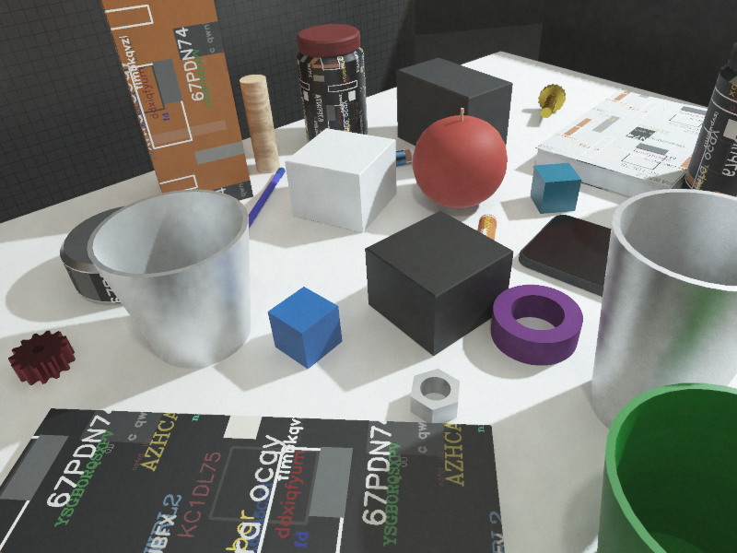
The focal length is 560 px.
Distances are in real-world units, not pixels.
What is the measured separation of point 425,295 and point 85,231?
0.855ft

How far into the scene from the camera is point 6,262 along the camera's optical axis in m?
0.450

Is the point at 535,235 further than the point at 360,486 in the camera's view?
Yes

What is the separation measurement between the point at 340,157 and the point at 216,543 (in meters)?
0.295

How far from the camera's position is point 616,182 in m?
0.480

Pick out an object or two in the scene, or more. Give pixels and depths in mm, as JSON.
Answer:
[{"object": "nut", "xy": [438, 386], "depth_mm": 320}, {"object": "cup", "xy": [188, 298], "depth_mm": 304}, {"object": "block", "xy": [446, 96], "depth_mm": 507}]

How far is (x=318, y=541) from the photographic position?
249mm

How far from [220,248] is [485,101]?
274 mm

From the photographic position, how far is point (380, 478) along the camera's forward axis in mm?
272

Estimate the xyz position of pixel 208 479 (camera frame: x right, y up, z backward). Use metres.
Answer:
(-0.078, -0.100, -0.276)

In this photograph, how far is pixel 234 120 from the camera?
1.524ft

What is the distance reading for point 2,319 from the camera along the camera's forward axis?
0.395m

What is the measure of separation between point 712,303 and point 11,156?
2.341 ft

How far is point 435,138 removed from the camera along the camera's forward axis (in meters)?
0.440

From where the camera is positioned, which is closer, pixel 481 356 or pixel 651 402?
pixel 651 402

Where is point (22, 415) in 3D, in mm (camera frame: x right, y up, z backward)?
(-201, -80, -326)

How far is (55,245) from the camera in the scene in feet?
1.525

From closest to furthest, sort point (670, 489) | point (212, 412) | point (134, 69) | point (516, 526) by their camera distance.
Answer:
point (670, 489) < point (516, 526) < point (212, 412) < point (134, 69)
